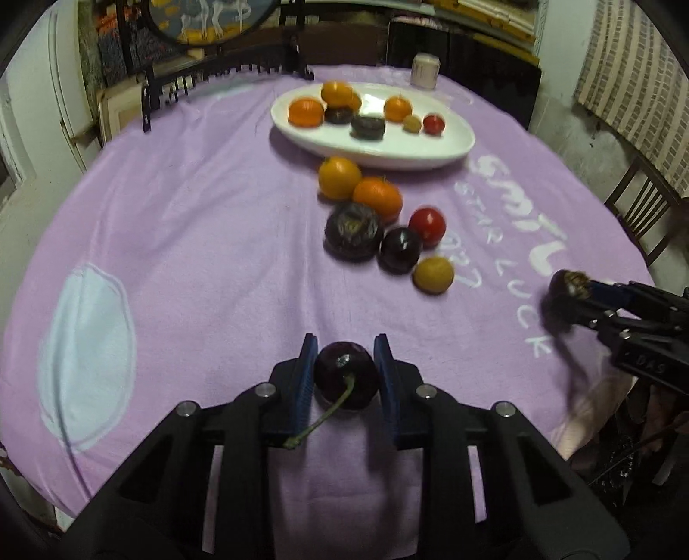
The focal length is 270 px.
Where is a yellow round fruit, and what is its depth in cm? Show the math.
Pixel: (434, 275)
Edges: (424, 291), (444, 257)
Apparent size = sqrt((444 - 424)^2 + (291 - 257)^2) = 39 px
Real size ≈ 2.5 cm
Depth = focal length * real size / apparent size = 270 * 2.5 / 39 = 17.3 cm
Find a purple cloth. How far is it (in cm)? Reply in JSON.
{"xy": [183, 271], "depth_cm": 16.5}
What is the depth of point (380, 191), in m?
0.186
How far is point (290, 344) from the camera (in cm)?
14.3
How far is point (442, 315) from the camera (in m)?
0.160
